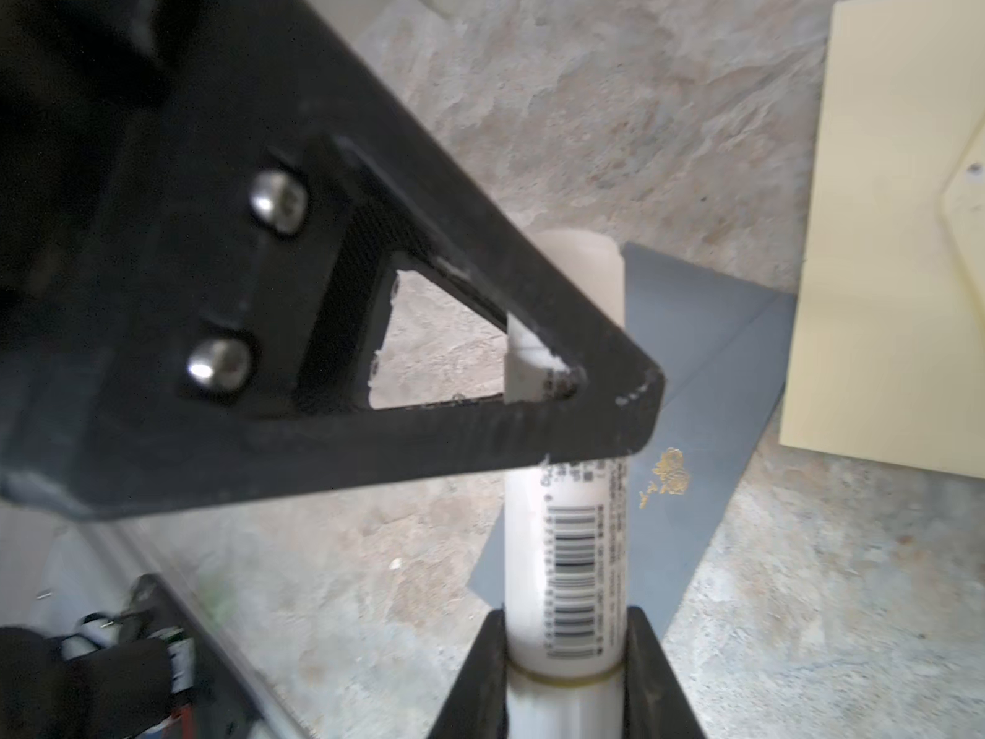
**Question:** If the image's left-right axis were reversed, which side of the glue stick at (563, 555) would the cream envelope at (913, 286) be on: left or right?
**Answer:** left

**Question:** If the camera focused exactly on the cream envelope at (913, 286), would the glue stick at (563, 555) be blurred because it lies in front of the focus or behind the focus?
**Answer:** in front of the focus

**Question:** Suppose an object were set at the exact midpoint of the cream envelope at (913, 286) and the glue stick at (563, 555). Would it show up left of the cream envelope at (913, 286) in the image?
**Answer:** yes

